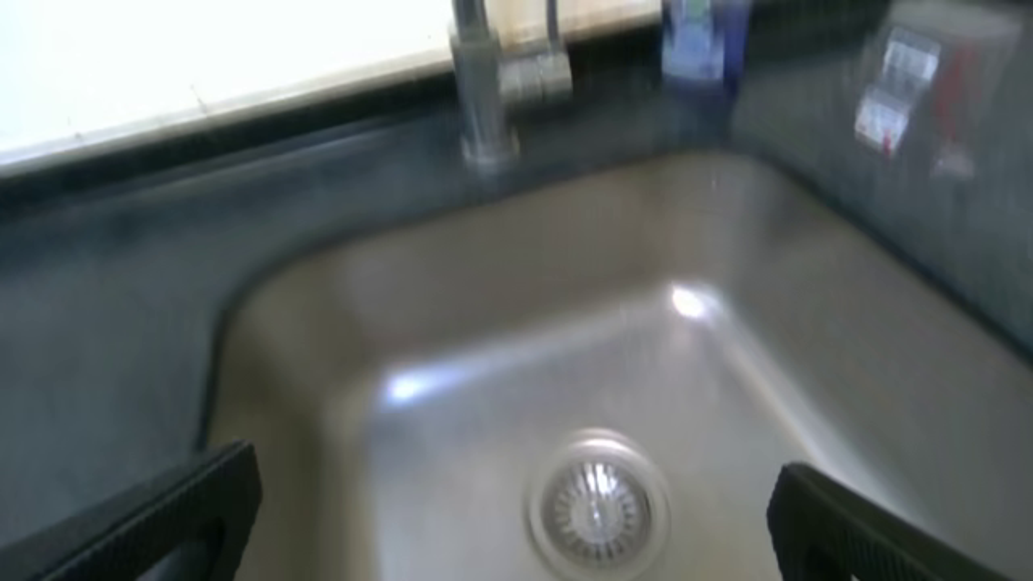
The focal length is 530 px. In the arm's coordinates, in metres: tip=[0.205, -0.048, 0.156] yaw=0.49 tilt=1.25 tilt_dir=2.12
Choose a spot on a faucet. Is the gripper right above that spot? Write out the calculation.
Faucet: pixel (501, 81)
Going straight down, the gripper lands: below the image
Error right in the image: about -0.034 m
Error up in the image: about 0.367 m
Image right, in the arm's axes = (cos(yaw), sin(yaw)) = (cos(0.49), sin(0.49)) = (0.882, 0.471)
Image up, in the arm's axes = (-sin(yaw), cos(yaw)) = (-0.471, 0.882)
Move = error right * image right + error up * image up = -0.034 * (0.882, 0.471) + 0.367 * (-0.471, 0.882) = (-0.203, 0.308) m
New position = tip + move = (0.205, -0.048) + (-0.203, 0.308) = (0.002, 0.260) m
Distance to move = sqrt((-0.203)^2 + 0.308^2) = 0.369 m
Lined up (within 0.02 m)? 0.369 >= 0.02, so no
